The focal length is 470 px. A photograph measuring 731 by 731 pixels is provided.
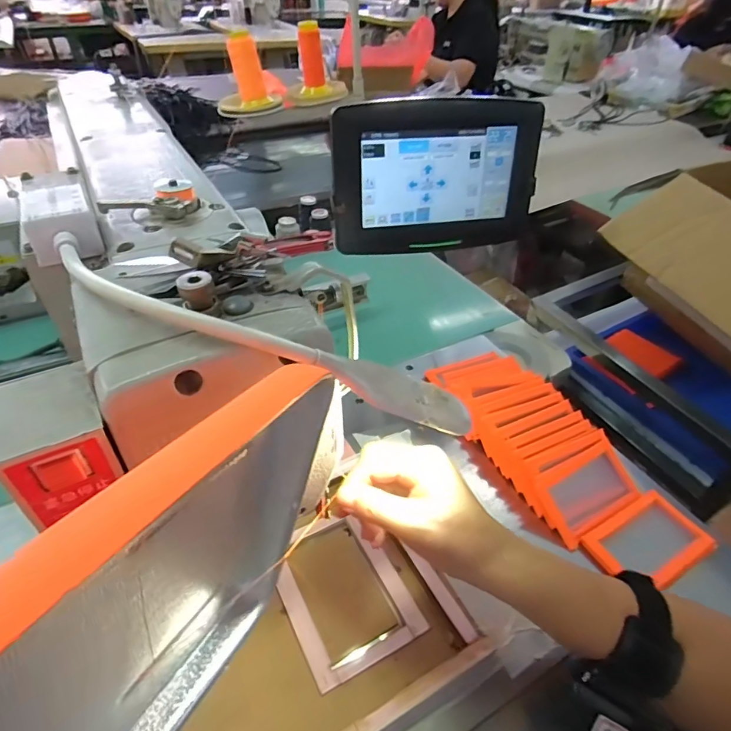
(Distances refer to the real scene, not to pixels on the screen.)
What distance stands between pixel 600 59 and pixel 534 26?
0.342 meters

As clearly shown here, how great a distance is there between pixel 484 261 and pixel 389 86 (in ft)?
1.787

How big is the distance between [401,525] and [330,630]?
0.432 ft

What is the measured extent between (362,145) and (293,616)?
406mm

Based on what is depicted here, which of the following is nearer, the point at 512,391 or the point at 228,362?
the point at 228,362

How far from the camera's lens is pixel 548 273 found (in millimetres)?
1606

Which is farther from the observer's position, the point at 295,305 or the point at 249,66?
the point at 249,66

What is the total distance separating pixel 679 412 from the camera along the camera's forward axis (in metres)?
0.644

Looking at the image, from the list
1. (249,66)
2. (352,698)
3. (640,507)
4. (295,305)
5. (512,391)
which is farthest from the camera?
(249,66)

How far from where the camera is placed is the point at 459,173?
1.496ft

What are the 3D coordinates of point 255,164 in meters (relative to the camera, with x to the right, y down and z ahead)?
(-0.300, -0.547, 1.273)

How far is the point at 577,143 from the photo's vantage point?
1538 millimetres

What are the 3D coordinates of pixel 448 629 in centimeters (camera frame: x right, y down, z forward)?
(6.4, 20.5, 36.3)

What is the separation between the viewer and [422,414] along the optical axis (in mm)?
259

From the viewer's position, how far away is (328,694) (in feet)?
1.079

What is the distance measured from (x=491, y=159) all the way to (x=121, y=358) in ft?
1.285

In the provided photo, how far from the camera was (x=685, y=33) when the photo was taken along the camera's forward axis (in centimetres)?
202.8

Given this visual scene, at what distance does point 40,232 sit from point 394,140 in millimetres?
295

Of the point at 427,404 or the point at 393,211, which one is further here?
the point at 393,211

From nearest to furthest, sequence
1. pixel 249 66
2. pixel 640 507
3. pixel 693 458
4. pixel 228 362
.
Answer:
pixel 228 362, pixel 640 507, pixel 693 458, pixel 249 66

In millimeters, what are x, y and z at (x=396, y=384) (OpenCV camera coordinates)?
(17, 10, 257)

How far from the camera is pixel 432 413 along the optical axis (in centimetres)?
26.8

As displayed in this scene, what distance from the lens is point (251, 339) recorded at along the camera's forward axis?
0.216 m
